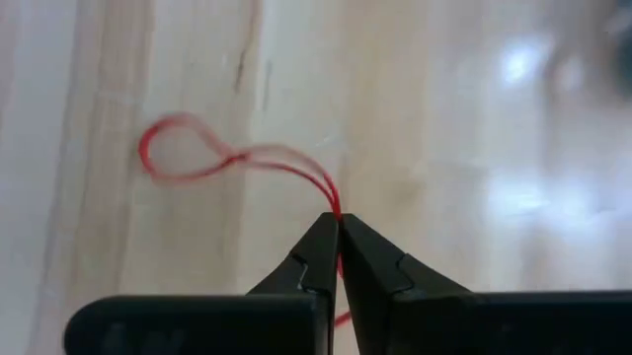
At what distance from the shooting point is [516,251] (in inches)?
6.93

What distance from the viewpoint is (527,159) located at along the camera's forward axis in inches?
7.19

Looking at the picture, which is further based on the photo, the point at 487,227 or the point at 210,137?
the point at 487,227

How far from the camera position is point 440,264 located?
161mm

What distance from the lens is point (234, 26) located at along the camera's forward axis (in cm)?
13.9

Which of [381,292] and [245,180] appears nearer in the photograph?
[381,292]

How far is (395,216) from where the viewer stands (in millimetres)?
156

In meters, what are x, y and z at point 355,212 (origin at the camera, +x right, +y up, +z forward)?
(0.019, -0.017, 0.150)

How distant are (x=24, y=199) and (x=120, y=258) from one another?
0.039 metres

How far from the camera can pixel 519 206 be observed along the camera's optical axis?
179mm

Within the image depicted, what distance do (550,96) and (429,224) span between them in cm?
11.5

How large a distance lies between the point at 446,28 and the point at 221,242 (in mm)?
158

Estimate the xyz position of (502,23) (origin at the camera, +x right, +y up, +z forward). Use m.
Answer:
(0.108, 0.088, 0.184)

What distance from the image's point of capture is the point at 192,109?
132mm

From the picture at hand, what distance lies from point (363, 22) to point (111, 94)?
11.7 centimetres

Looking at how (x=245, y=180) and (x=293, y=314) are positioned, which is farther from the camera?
(x=245, y=180)

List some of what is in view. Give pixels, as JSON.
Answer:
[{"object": "red rubber band", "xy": [189, 148]}]

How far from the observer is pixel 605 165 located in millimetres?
201
